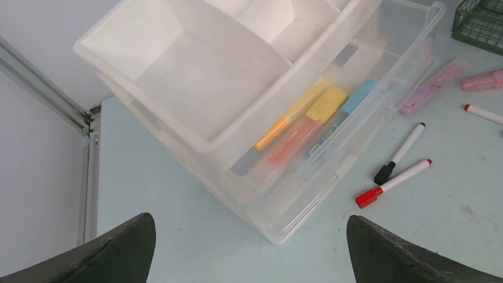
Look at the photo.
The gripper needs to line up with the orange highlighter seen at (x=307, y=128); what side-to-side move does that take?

right 5.3 cm

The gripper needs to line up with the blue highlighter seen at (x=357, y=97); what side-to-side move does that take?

right 10.0 cm

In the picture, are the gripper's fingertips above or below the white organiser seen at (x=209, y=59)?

below

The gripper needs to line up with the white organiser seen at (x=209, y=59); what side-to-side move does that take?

left 3.7 cm

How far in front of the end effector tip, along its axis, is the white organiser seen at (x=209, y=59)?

20.9 cm

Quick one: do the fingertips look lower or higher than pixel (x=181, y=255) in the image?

higher

